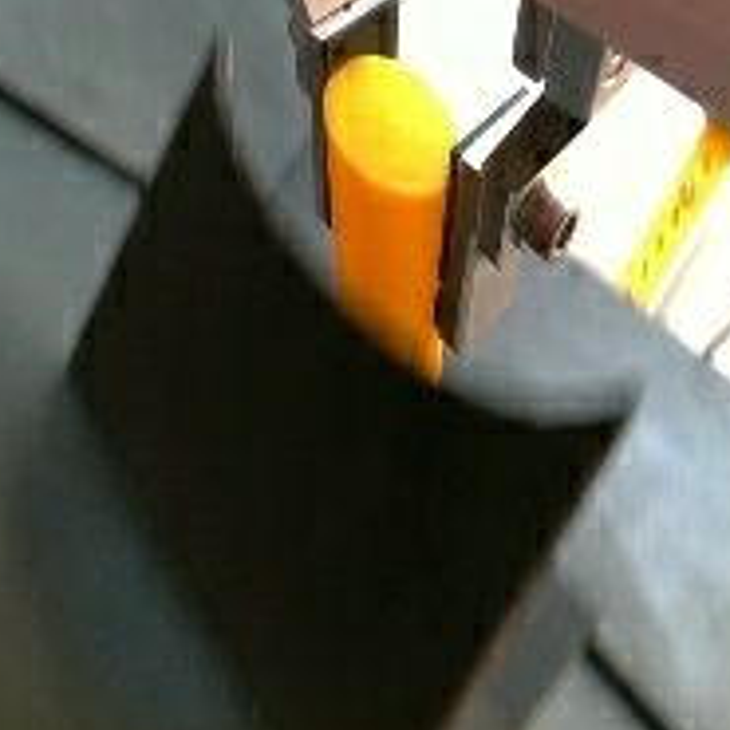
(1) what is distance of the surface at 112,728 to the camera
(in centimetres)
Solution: ~9.2 cm.
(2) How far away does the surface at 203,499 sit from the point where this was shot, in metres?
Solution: ~0.132 m.
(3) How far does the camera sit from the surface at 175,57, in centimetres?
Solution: ~41.7 cm.
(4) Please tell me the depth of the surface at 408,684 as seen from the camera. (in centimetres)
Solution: ~10.3 cm.
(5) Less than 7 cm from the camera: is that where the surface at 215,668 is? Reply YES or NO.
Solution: NO.
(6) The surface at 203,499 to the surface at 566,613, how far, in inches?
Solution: ~4.4 in.
